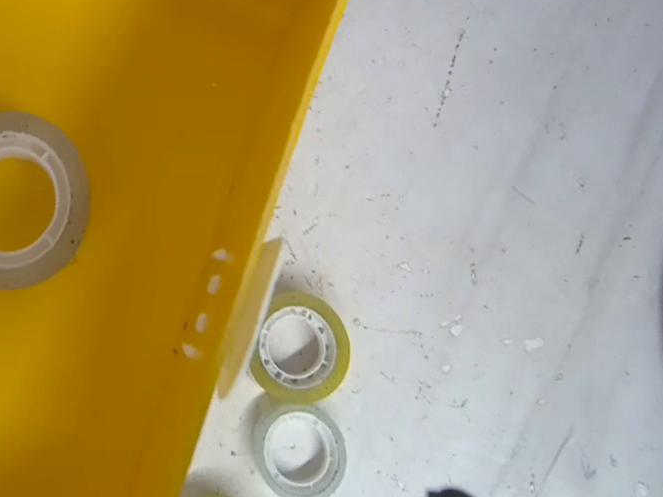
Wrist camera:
Input: the depth at point x=360, y=338?
Output: approx. 36.9 cm
Input: The single tape roll at x=8, y=202: less than 39 cm from camera? If something is missing from the image, reply "none".
Output: yes
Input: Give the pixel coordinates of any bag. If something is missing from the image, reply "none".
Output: none
Input: Work out how far point x=347, y=111 is from the camera's viewpoint.
Output: approx. 37.8 cm
